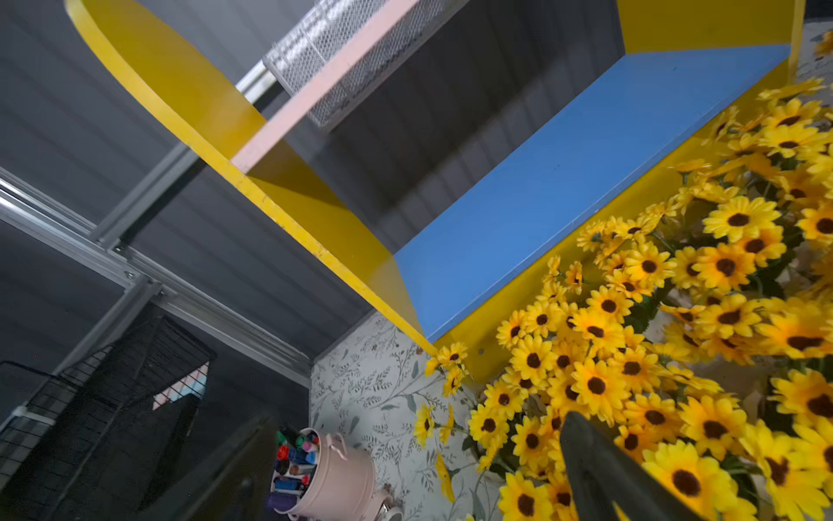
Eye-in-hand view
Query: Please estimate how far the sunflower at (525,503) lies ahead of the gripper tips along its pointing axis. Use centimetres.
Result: The remaining forward travel before the fingers are even with the sunflower at (525,503) is 4.8 cm.
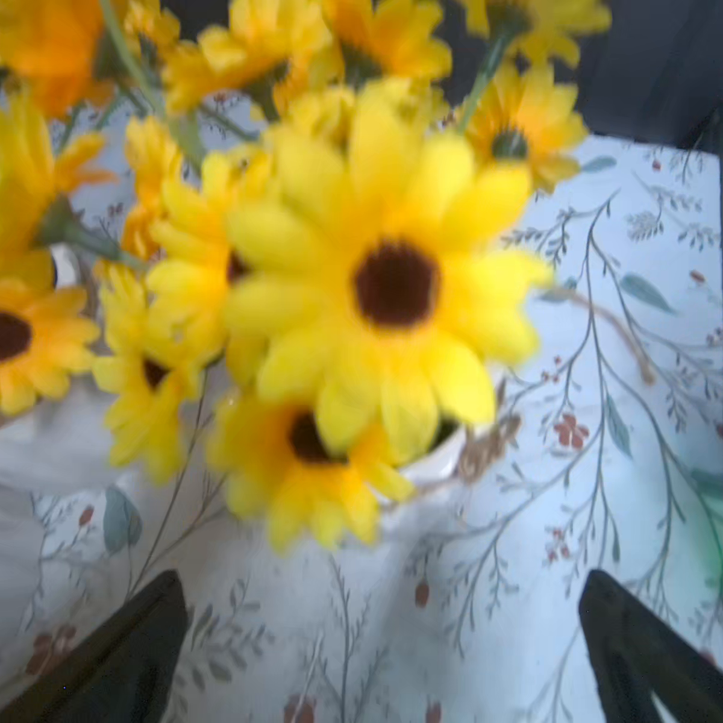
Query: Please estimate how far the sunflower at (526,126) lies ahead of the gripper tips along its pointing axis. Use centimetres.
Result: The remaining forward travel before the fingers are even with the sunflower at (526,126) is 6.7 cm.
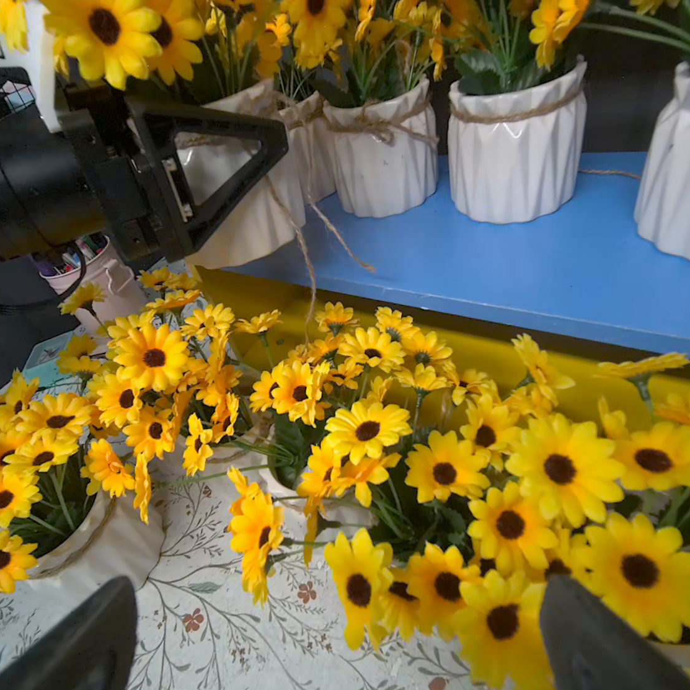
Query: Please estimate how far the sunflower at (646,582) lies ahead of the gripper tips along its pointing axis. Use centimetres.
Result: The remaining forward travel before the fingers are even with the sunflower at (646,582) is 4.3 cm.
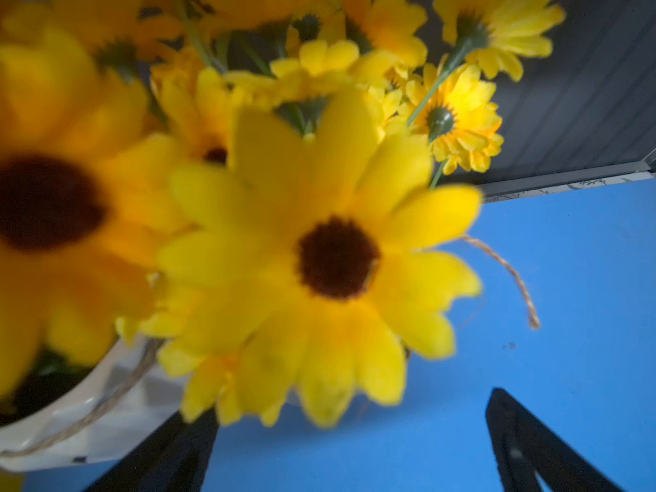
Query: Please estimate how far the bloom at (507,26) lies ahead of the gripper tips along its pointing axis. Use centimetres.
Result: The remaining forward travel before the fingers are even with the bloom at (507,26) is 3.6 cm.
